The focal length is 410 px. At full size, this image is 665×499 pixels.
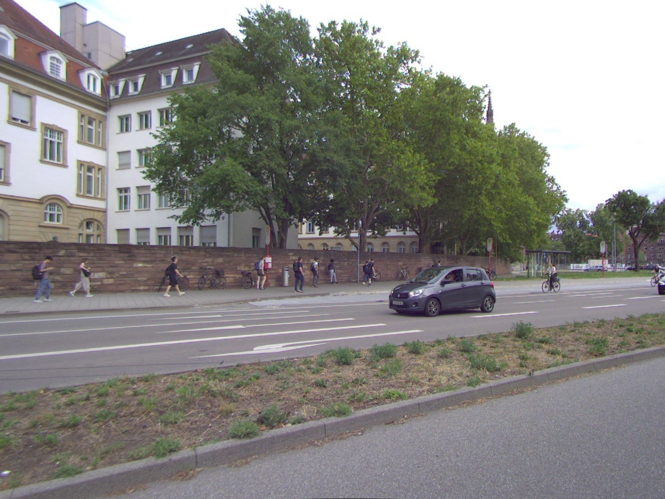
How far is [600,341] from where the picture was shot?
628cm

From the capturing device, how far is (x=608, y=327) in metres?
7.94

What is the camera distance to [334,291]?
2177cm

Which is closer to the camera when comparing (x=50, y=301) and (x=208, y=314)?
(x=208, y=314)

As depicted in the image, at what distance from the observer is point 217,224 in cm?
3246

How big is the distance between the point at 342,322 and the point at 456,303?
4635 mm

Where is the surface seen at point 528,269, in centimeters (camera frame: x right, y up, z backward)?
(2179, -215, -4449)

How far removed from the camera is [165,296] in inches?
682

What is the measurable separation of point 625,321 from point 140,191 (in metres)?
36.3

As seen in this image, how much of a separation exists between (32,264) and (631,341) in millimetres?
18447

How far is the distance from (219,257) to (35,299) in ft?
29.0

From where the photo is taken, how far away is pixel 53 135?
34.0 metres

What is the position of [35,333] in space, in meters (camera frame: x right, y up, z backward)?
(-6.16, -1.68, -8.82)

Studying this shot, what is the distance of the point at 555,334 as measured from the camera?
723 centimetres

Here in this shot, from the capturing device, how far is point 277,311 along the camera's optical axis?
13045 mm

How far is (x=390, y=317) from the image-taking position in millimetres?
10733

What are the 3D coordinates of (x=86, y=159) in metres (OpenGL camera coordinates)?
(-21.04, 7.41, -36.26)

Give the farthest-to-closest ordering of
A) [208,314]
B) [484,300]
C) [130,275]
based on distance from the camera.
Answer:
[130,275], [484,300], [208,314]

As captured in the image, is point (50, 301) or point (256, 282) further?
point (256, 282)

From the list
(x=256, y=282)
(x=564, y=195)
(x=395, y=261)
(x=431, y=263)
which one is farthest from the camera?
(x=564, y=195)

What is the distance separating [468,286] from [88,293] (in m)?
15.5

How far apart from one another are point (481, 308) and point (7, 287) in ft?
61.5

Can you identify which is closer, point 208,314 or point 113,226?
point 208,314
